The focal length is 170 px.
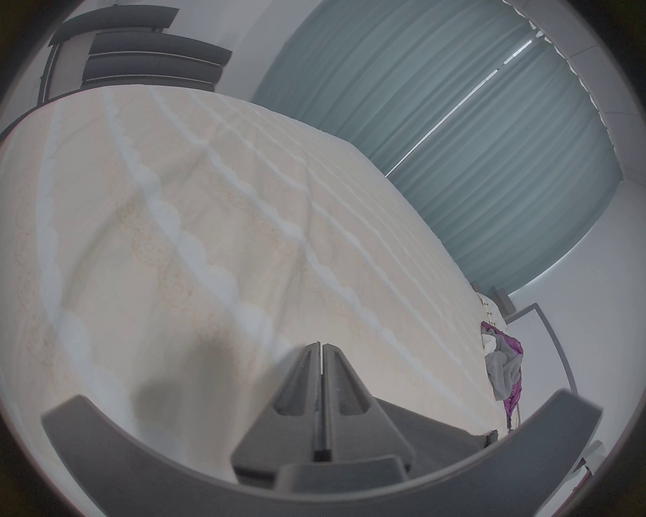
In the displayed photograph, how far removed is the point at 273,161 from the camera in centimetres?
21.0

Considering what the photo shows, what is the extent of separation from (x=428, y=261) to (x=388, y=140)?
48.60 inches

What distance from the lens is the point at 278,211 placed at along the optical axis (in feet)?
0.509

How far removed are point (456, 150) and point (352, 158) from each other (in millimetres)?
1037

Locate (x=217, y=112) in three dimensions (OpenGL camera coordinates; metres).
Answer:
(-0.167, 0.232, -0.202)

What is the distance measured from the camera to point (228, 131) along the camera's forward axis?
188 mm

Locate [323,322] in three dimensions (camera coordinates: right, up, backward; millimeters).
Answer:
(1, -45, -117)

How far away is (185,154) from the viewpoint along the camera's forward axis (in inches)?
4.68

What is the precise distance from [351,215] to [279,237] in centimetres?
14.9

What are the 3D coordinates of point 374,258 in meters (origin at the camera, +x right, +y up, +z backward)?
(0.069, 0.000, -0.223)

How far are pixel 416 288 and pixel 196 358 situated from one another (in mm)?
291

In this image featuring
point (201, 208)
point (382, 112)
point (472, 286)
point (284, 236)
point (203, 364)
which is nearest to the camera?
point (203, 364)

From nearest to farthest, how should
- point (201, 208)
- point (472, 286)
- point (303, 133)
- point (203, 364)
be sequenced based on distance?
point (203, 364) < point (201, 208) < point (303, 133) < point (472, 286)

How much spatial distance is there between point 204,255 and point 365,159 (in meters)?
1.123

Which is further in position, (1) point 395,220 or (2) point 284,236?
(1) point 395,220

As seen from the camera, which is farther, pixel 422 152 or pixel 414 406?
pixel 422 152

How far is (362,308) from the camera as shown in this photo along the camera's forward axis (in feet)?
0.498

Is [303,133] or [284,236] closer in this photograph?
[284,236]

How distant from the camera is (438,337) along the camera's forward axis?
0.732ft

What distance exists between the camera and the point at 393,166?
126.0 centimetres

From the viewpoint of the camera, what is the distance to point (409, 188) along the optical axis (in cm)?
128.2

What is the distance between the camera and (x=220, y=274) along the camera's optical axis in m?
0.092

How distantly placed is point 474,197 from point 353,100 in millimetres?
1266
